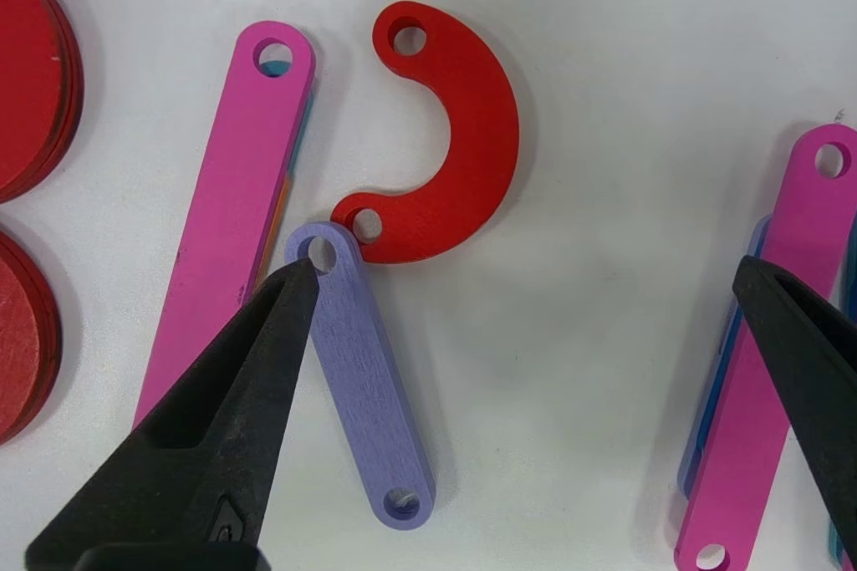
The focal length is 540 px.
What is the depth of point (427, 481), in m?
0.151
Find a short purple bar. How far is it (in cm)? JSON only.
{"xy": [360, 377], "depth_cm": 14.6}
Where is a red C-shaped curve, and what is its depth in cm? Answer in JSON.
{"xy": [452, 150], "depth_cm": 14.3}
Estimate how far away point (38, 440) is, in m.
0.151
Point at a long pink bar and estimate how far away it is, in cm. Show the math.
Location: (225, 218)
Endpoints: (187, 219), (269, 241)
Apparent size = √((269 − 187)² + (241 − 219)²) = 85 px
True size ≈ 2.1 cm
Depth = focal length × true size ÷ apparent size = 540 × 2.1 ÷ 85 = 13.3 cm
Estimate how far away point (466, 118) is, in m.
0.142
